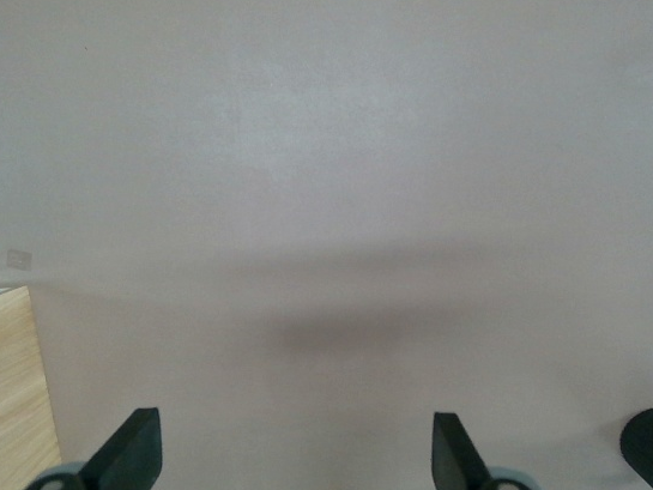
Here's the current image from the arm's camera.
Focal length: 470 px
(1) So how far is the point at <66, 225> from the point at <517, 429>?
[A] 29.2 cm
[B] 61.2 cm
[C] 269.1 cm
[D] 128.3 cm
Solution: B
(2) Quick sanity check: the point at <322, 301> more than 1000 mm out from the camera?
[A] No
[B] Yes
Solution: A
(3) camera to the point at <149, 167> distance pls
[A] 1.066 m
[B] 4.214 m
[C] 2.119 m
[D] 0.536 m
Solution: D
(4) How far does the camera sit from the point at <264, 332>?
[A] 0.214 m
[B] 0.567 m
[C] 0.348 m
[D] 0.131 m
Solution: B
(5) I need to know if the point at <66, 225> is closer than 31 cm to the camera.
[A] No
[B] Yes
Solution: A
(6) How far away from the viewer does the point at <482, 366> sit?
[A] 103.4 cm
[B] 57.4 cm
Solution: B
